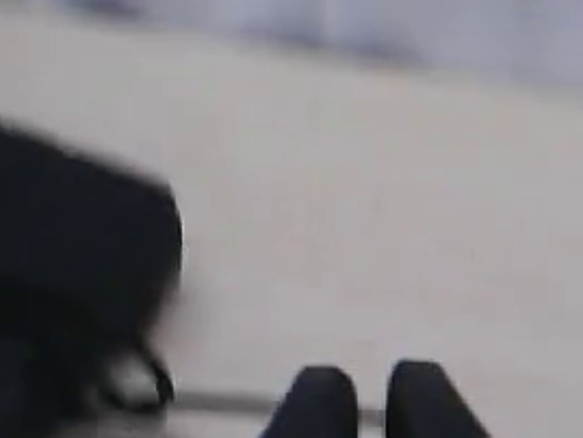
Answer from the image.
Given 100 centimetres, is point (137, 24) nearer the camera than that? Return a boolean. True
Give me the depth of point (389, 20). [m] I'd estimate 0.702 metres.
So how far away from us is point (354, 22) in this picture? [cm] About 71.0 centimetres.
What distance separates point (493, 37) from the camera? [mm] Roughly 690 millimetres from the viewpoint.
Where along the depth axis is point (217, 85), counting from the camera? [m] It's roughly 0.700 metres from the lens.
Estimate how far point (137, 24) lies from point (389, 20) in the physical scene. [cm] I get 17.8 centimetres.
